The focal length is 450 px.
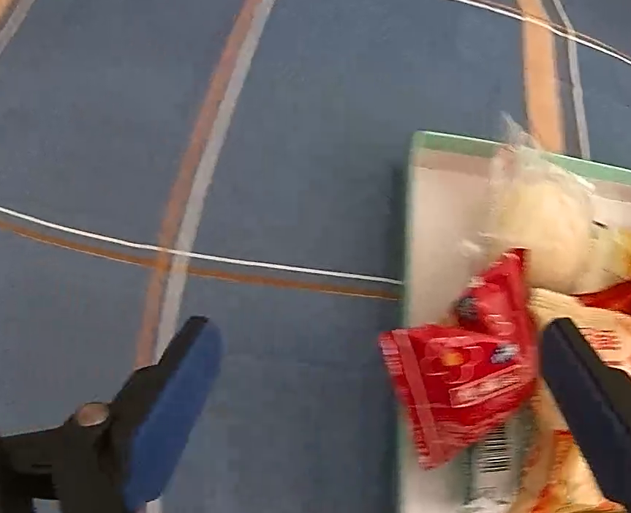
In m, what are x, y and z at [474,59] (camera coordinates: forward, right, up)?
(0.274, 0.108, 0.135)

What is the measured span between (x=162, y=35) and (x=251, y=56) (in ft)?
0.21

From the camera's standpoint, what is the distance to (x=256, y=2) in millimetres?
271

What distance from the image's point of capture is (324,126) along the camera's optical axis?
247mm

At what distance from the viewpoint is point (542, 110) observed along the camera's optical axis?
26.9cm

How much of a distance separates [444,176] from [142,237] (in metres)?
0.17

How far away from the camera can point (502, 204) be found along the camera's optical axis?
188mm

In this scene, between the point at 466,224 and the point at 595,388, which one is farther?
the point at 466,224

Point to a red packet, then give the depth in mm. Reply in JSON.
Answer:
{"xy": [457, 383], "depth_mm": 158}

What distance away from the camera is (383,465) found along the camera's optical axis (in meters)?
0.19

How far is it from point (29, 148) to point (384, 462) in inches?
10.21

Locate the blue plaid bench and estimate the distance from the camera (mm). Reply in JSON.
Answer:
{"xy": [88, 138], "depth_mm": 232}

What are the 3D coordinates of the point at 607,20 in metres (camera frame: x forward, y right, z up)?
(0.316, 0.274, 0.221)

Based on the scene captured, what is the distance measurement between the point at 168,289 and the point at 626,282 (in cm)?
23.4

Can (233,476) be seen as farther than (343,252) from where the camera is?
No

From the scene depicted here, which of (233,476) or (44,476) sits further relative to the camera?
(233,476)

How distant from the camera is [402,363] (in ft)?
0.52

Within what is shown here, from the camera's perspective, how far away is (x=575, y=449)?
0.14 meters

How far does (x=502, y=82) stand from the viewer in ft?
0.89
